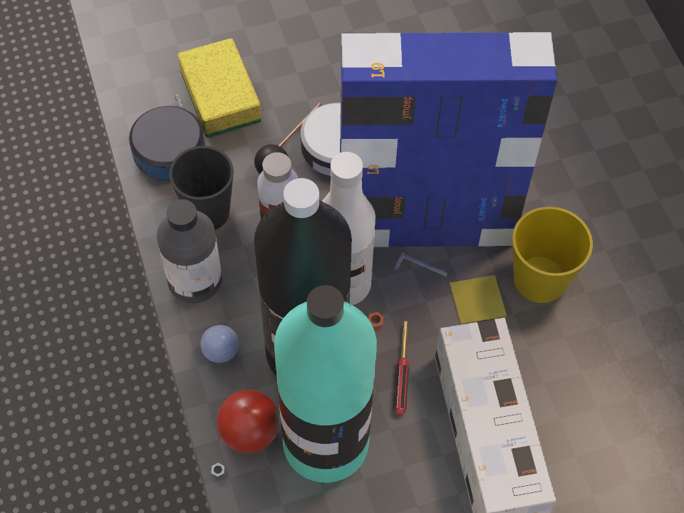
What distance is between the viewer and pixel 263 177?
129.0cm

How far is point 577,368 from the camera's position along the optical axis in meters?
1.289

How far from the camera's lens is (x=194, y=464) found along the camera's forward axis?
1.991 meters

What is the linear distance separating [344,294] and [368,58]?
0.220 m

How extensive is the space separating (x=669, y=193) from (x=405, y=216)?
325 millimetres

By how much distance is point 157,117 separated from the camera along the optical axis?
55.13 inches

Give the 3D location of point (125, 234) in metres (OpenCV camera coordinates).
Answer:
(-0.393, -0.039, 2.204)

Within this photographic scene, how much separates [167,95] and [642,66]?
0.578 m

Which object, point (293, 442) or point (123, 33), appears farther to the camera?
point (123, 33)

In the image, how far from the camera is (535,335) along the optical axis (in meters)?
1.307

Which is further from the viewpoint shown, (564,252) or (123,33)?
(123,33)

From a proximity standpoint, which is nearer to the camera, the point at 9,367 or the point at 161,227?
the point at 161,227

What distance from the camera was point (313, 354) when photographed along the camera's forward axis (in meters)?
1.003

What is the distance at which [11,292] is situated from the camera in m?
2.144

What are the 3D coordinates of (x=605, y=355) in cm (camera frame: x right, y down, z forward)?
(28.1, 10.5, 129.7)

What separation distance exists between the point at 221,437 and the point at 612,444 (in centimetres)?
39.8

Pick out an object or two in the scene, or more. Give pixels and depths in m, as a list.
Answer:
- nut (216, 467): 1.227 m
- bottle (325, 385): 1.018 m

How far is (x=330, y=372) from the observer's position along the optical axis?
1011 millimetres
